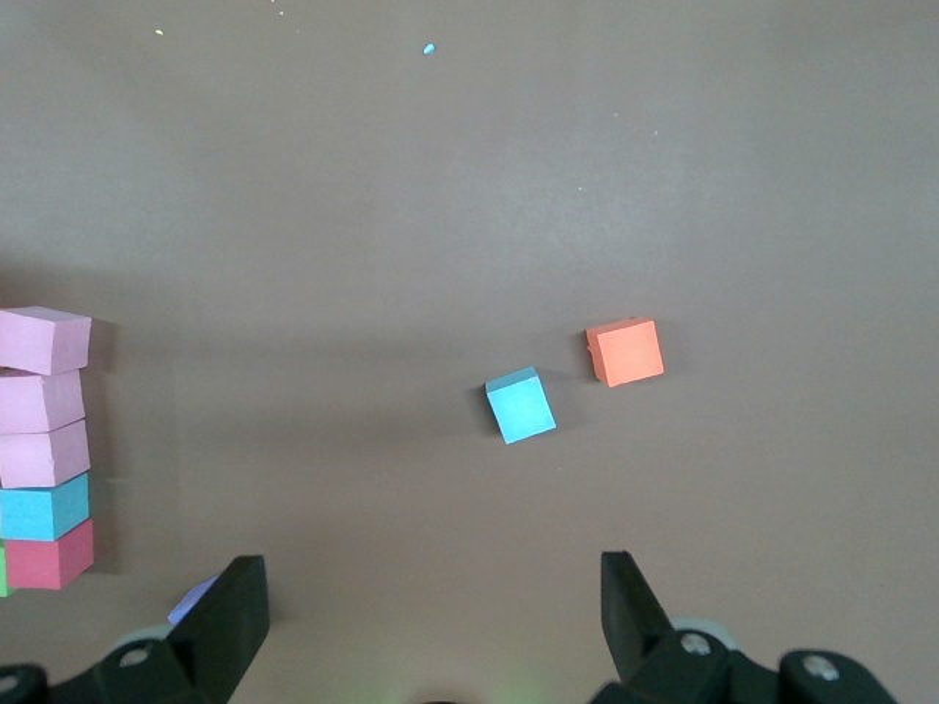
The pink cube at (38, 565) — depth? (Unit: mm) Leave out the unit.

637

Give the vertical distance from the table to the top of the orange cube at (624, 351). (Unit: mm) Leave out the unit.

55

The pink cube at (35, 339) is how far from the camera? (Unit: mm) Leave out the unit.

592

